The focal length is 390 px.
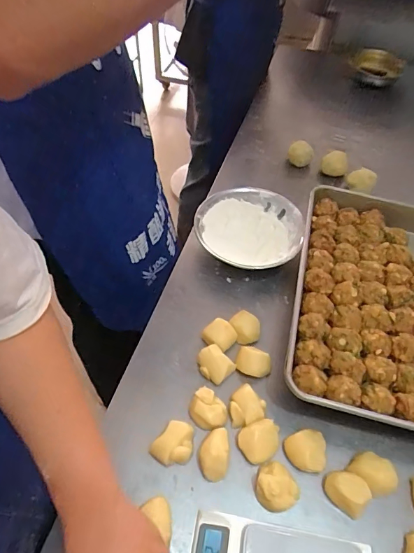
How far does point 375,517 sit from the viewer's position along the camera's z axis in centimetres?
46.5

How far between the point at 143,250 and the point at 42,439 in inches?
15.21

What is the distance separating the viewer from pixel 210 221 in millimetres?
696

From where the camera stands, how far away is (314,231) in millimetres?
660

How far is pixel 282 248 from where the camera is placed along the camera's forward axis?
67.7cm

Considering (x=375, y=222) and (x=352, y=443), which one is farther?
(x=375, y=222)

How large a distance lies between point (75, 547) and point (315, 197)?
0.600m

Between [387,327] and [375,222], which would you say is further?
[375,222]

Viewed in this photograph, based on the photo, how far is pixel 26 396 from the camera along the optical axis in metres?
0.351

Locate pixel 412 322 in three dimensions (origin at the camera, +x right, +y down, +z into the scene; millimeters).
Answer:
(300, 67, 572)

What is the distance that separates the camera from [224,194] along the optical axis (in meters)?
0.727

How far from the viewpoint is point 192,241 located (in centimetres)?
70.0

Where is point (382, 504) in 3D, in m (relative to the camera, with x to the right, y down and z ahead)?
(0.211, 0.274, 0.470)

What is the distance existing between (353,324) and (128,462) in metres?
0.352

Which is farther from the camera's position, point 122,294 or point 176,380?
point 122,294

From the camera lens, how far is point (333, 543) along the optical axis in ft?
1.363

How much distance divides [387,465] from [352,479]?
1.97 inches

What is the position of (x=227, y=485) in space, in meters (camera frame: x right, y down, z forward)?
(0.025, 0.255, 0.478)

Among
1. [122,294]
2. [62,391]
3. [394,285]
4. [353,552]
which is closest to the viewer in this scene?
[62,391]

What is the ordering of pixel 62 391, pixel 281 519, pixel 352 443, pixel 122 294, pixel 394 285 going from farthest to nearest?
pixel 122 294 → pixel 394 285 → pixel 352 443 → pixel 281 519 → pixel 62 391

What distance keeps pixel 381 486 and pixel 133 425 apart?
1.030 ft

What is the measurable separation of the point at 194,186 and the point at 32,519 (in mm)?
1099

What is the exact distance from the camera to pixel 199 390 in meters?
0.520
